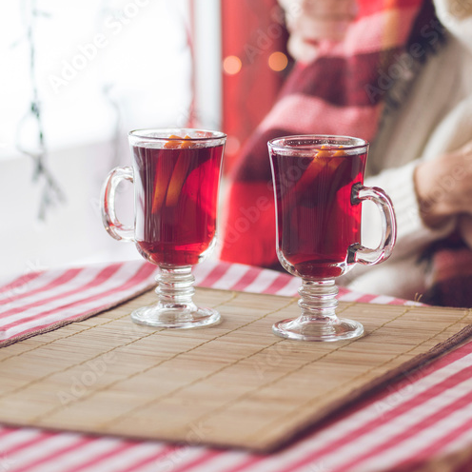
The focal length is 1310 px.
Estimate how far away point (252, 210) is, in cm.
143.3
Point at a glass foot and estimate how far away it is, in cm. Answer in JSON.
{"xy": [318, 329], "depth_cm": 96.2}
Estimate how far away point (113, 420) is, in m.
0.845
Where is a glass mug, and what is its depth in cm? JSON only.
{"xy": [324, 226], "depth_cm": 95.9}
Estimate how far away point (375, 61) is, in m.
1.419
